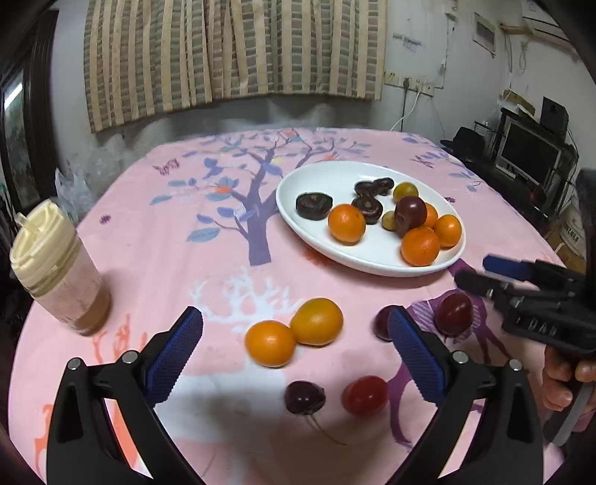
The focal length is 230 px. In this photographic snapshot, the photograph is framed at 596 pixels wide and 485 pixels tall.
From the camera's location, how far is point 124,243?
246mm

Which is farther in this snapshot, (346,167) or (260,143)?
(260,143)

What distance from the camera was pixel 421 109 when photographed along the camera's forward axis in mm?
969

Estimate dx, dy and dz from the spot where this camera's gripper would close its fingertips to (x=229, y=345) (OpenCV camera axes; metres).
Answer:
(-0.052, 0.044, 0.035)

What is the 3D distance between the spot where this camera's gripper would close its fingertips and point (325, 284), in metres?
0.086

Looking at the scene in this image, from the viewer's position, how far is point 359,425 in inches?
4.65

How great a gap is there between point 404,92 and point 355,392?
1.313m

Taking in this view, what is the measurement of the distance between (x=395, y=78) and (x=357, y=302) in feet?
3.978

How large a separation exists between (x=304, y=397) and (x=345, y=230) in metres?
0.163

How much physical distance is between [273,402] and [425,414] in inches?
4.59

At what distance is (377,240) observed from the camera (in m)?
0.254

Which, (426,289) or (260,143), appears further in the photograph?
(260,143)

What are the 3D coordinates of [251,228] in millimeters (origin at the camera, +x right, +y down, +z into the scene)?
(-52, -21, 273)

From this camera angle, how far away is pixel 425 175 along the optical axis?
42.3 cm

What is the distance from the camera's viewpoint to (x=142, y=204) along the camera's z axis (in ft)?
1.026

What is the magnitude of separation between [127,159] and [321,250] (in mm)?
1233

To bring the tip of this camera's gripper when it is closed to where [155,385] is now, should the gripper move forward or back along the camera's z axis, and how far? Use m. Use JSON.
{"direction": "back", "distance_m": 0.073}

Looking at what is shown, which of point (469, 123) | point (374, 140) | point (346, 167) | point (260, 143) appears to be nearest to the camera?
point (346, 167)

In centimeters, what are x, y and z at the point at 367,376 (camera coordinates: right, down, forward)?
(4.9, 8.9, 13.2)

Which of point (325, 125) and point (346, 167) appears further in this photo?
point (325, 125)

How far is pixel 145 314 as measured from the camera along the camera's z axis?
174mm

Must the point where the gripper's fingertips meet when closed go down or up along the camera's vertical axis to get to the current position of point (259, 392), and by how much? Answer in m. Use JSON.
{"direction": "down", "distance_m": 0.070}

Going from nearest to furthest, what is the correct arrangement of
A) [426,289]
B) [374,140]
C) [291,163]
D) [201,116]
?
[426,289] → [291,163] → [374,140] → [201,116]

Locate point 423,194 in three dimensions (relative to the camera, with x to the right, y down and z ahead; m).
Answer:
(0.207, -0.083, 0.322)

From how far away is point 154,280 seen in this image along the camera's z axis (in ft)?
0.674

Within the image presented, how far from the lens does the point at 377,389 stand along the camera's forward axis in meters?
0.120

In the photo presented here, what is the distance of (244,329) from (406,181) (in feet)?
1.100
